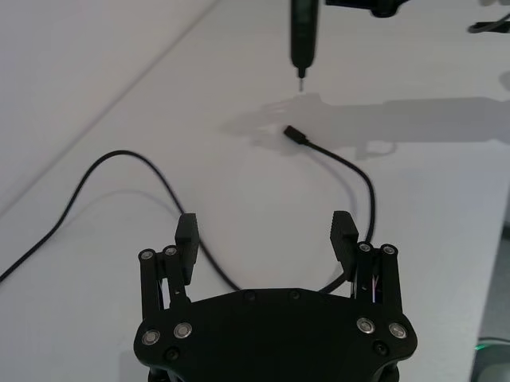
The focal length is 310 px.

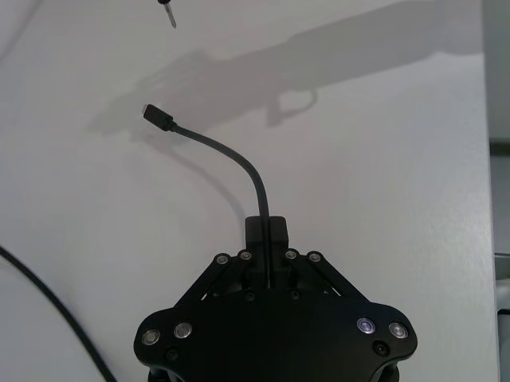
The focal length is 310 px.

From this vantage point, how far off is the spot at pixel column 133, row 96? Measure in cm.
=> 33.6
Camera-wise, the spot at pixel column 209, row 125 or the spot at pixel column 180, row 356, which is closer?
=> spot at pixel column 180, row 356
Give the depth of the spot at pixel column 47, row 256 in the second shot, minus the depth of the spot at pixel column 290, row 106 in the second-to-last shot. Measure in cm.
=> -19.2
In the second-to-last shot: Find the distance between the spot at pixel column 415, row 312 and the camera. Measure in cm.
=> 24.8
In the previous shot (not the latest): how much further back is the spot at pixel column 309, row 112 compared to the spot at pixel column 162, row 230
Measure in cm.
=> 8.7
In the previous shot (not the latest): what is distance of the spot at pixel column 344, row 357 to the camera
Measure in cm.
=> 9.3
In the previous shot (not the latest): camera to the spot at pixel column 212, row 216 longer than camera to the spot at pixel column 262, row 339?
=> yes
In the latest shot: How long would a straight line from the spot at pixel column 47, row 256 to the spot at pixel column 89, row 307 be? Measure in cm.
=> 6.3
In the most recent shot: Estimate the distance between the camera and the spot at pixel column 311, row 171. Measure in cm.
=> 24.1
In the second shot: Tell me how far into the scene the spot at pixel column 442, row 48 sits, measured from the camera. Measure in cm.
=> 27.4
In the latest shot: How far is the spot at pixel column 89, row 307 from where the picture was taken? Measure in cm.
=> 22.2
